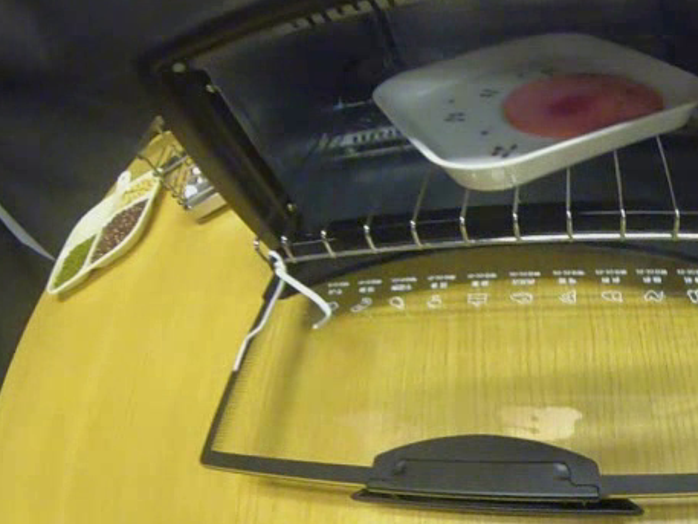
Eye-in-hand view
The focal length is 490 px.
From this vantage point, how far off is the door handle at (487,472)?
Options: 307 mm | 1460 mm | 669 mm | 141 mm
141 mm
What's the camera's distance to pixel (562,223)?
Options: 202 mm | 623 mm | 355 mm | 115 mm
202 mm
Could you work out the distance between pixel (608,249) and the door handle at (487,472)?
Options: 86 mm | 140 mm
140 mm
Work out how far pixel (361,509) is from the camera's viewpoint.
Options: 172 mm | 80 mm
172 mm
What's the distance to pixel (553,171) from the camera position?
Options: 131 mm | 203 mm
203 mm
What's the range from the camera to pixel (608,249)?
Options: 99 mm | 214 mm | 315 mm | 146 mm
214 mm
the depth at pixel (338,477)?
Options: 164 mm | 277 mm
164 mm
